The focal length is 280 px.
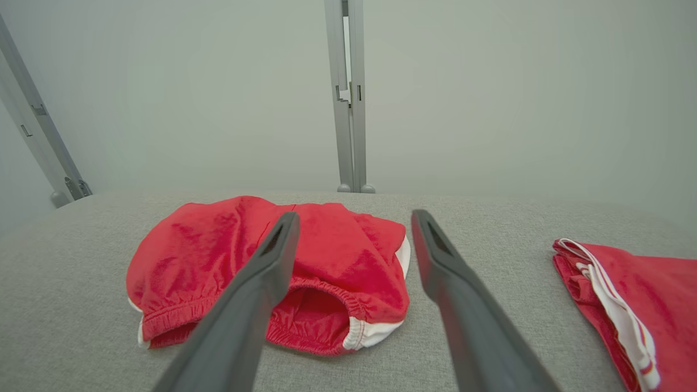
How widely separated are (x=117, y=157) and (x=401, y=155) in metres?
0.919

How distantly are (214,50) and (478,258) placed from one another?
741 millimetres

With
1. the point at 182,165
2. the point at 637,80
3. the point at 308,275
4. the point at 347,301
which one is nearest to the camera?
the point at 347,301

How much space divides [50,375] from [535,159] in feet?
2.845

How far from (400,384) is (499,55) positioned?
2.107 feet

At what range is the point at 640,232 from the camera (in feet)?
1.141

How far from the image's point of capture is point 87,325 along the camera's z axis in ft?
0.843

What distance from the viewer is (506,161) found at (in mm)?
685

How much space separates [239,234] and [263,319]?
8.59 inches

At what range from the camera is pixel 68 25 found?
2.331ft

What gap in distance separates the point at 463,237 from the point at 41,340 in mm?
451

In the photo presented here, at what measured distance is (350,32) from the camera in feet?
2.023

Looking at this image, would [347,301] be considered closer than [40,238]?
Yes

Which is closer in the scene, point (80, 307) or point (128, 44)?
point (80, 307)

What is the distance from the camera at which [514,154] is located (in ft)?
2.211

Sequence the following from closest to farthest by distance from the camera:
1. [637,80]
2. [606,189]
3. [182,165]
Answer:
[637,80] < [606,189] < [182,165]

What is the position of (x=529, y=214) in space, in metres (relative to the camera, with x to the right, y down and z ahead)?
(0.254, 0.026, 0.394)

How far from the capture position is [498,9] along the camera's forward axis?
54.8 centimetres

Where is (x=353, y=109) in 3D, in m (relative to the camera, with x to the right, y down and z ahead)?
(0.013, -0.213, 0.696)

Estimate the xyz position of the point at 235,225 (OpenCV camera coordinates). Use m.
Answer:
(-0.114, 0.030, 0.280)

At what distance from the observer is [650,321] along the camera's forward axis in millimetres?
210

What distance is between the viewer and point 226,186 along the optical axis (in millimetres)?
872

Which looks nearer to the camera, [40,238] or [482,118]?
[40,238]
